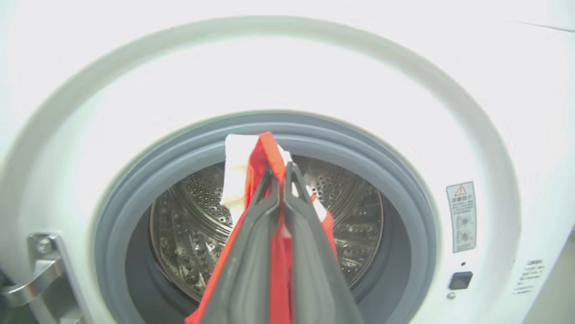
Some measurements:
### i need the depth for the spot at pixel (498, 90)
Use inches.
5.9 in

### distance camera the spot at pixel (91, 45)
Use inches.
5.2 in

### How long would a straight line from the spot at pixel (498, 90) to the spot at pixel (91, 45) be? Use inches.
10.8 in

### What distance is the spot at pixel (156, 20) from the camera at? Use inches.
5.1 in

### the depth at the spot at pixel (126, 108)? Use inches.
6.3 in

### Need depth of the spot at pixel (493, 55) from the camera. Use inches.
5.6 in

### Work out how far the spot at pixel (225, 127) is from the camera's viewpoint. Use inches.
6.6 in

### I'd like the distance from the camera to the spot at pixel (364, 150). Use inches.
6.8 in

